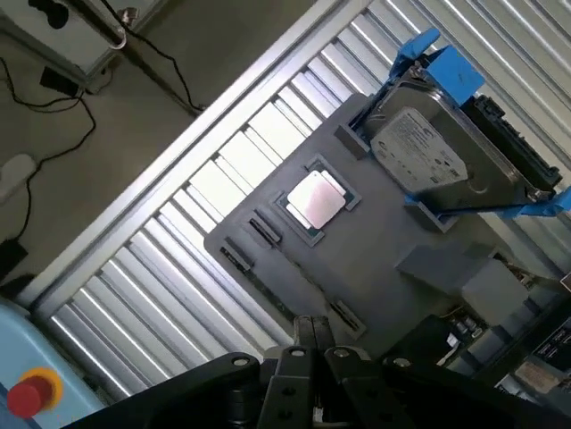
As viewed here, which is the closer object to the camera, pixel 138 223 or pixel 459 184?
pixel 459 184

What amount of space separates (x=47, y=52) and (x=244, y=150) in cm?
102.8

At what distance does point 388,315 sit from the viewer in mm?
327

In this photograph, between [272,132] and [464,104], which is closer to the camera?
[464,104]

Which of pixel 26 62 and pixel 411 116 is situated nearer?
pixel 411 116

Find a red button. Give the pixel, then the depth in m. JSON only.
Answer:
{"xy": [31, 393], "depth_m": 0.278}

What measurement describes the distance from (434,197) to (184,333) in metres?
0.260

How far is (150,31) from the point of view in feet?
3.895

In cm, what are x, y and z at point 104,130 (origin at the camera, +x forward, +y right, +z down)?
(122.4, -63.2, -30.8)

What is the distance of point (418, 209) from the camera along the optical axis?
11.61 inches

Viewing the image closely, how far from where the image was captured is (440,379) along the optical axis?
92 mm

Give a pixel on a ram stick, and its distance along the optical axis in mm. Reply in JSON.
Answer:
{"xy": [268, 294], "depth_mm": 328}

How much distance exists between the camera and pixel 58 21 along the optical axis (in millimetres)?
1023

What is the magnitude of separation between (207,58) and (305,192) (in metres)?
1.048

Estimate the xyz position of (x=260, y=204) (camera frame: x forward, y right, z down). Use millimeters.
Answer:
(328, -23, -13)

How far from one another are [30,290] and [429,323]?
37.3 cm

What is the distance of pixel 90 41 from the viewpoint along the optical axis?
1.057m

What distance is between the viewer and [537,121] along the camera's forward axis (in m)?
0.337

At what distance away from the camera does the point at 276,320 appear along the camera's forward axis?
33.2cm
